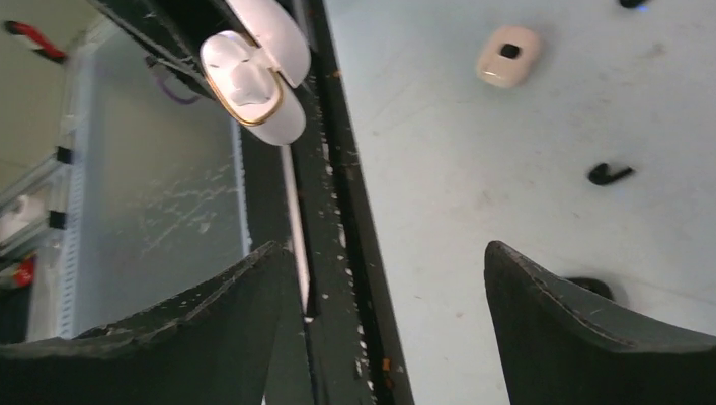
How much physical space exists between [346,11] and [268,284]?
1.485 ft

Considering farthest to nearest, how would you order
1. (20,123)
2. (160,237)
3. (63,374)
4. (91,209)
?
(20,123) → (91,209) → (160,237) → (63,374)

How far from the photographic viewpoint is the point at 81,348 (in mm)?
67

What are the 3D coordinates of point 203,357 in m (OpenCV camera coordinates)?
(-0.030, 0.030, 0.087)

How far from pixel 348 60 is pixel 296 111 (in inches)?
13.39

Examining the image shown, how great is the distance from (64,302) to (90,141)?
27.0cm

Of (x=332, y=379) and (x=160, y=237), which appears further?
(x=160, y=237)

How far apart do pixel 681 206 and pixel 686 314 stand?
0.072m

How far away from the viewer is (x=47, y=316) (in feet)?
2.234

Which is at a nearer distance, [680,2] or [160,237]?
[680,2]

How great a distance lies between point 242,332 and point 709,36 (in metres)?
0.373

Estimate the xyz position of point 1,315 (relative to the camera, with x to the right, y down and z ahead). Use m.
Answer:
(-0.636, 0.202, 0.816)

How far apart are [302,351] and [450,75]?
0.295m

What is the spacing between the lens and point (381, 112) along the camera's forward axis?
442mm

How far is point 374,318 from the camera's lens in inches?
15.36

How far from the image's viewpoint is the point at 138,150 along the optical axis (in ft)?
2.198

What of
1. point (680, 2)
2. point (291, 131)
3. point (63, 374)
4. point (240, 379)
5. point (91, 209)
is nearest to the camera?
point (63, 374)

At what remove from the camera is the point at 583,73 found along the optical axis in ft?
1.115

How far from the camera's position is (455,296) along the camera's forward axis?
0.350 meters

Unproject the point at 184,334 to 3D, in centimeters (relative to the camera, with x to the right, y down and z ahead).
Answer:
(-3.1, 2.4, 8.0)

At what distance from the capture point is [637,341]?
0.207 ft

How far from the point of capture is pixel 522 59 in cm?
34.9
